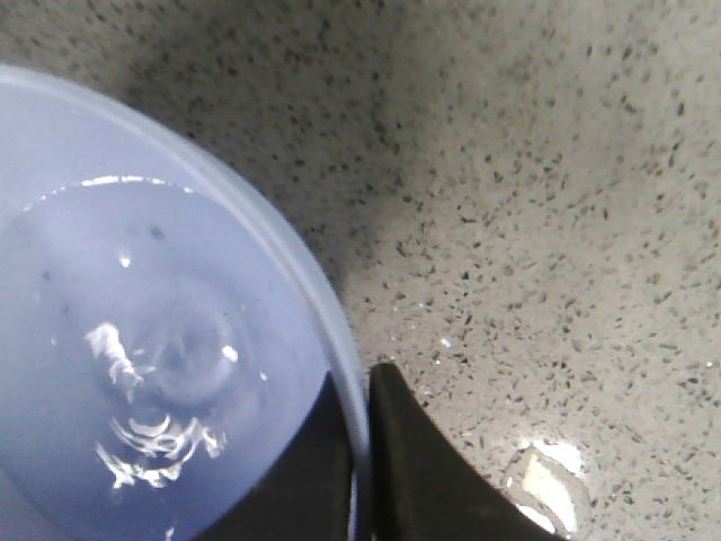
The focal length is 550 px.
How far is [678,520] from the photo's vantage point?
165mm

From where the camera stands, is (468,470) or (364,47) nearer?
(468,470)

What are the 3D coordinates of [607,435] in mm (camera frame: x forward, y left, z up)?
(164, -72, -52)

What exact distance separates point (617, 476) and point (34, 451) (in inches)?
6.40

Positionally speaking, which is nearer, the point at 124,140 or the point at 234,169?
the point at 124,140

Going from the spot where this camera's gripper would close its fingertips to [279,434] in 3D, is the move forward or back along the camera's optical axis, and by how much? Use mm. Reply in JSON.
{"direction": "forward", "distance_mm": 24}

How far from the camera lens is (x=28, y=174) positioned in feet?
0.422

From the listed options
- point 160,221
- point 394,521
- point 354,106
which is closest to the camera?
point 394,521

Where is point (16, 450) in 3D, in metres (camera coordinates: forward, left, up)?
(0.143, 0.090, -0.049)

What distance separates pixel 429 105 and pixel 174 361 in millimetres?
100

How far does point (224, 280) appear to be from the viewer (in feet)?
0.463

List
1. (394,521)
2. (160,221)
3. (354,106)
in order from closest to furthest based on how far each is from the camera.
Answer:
1. (394,521)
2. (160,221)
3. (354,106)

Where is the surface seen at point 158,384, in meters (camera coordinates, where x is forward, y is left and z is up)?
(0.150, 0.056, -0.034)

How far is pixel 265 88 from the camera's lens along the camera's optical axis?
15.9 cm

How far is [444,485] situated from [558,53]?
12.5cm

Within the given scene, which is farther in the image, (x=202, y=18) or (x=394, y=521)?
(x=202, y=18)

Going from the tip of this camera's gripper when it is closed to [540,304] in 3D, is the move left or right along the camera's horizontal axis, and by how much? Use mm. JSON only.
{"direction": "right", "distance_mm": 50}

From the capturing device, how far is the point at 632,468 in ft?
0.538

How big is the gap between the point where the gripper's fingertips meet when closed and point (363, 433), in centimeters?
2.5

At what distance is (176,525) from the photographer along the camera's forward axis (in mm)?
144

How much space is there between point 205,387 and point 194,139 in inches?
2.79

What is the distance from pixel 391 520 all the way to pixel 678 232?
0.126 metres

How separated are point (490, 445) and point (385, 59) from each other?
0.389 feet

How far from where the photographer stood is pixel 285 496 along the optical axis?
70 mm

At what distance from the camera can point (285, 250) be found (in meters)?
0.121

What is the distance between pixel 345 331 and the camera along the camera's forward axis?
11.3cm

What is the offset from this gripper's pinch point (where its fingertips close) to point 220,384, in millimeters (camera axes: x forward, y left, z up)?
(31, 39, -2)
